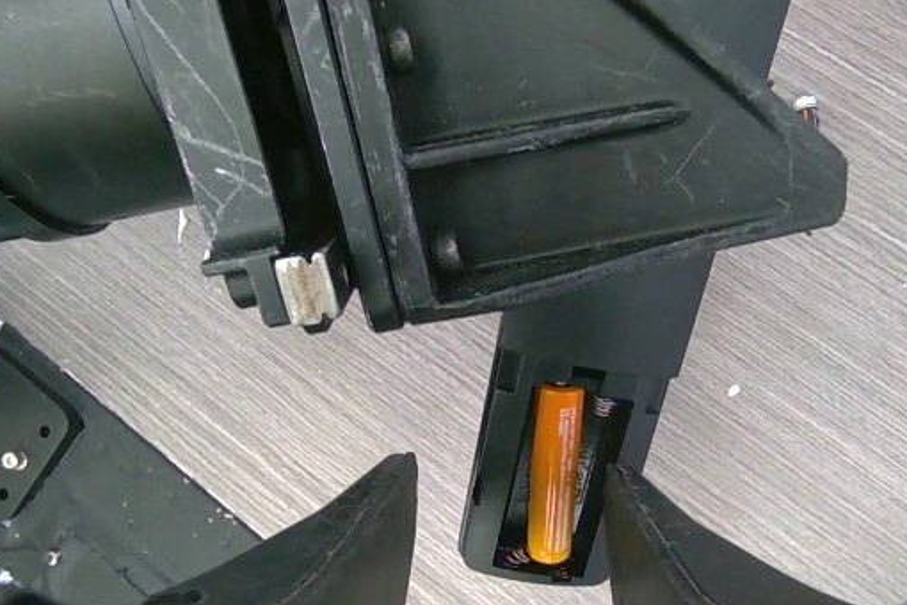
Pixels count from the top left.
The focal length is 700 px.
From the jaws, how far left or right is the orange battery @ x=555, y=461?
Right by 1.0 cm
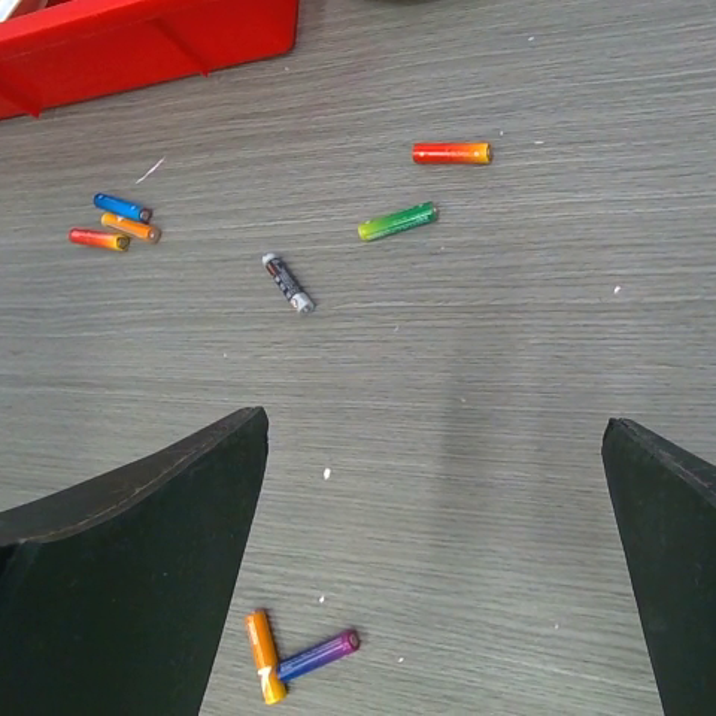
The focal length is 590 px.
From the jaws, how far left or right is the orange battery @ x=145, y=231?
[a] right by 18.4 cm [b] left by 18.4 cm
b
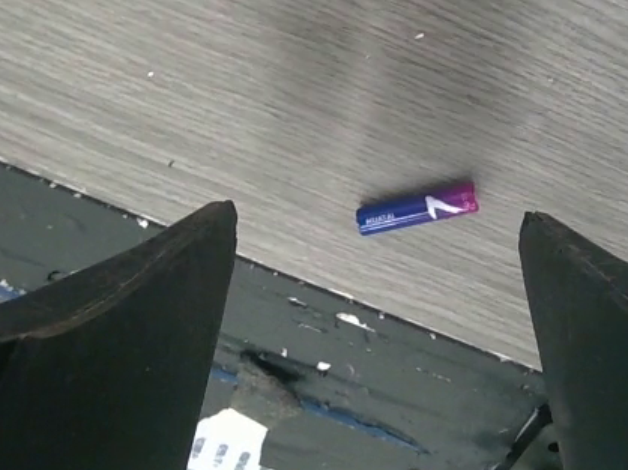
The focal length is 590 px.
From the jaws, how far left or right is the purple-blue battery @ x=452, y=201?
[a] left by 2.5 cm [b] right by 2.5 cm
b
